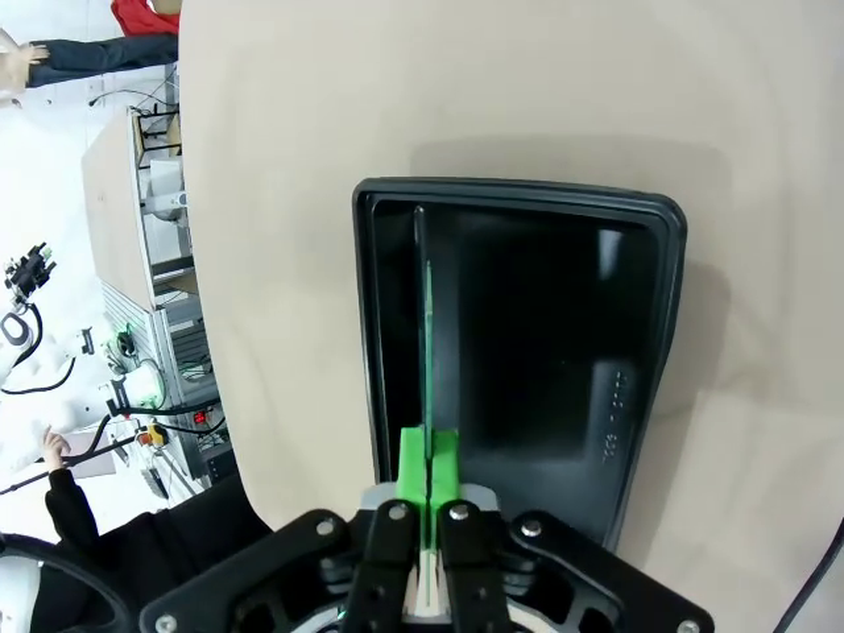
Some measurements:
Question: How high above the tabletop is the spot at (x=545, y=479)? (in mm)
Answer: 17

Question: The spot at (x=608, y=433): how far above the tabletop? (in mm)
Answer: 19

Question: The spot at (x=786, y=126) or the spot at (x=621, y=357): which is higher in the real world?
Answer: spot at (x=621, y=357)

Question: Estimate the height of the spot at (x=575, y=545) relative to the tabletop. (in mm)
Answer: 91

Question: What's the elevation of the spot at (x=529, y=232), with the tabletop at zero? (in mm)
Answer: 20

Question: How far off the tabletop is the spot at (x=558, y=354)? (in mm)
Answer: 19

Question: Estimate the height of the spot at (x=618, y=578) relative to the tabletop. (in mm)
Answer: 95

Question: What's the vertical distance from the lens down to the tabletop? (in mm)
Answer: 163

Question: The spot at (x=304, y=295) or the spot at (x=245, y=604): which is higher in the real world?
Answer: spot at (x=245, y=604)

